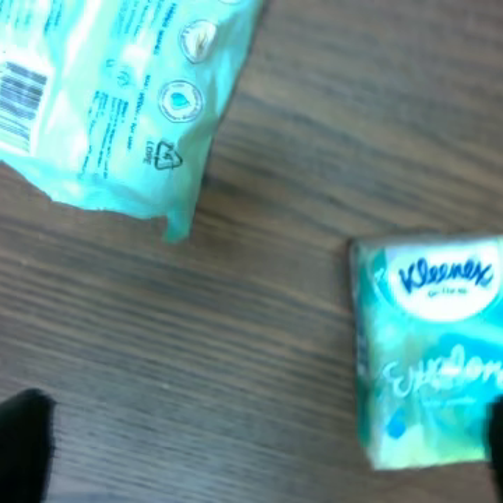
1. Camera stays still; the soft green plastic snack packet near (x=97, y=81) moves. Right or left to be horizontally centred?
right
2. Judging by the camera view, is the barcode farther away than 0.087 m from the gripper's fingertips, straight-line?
yes
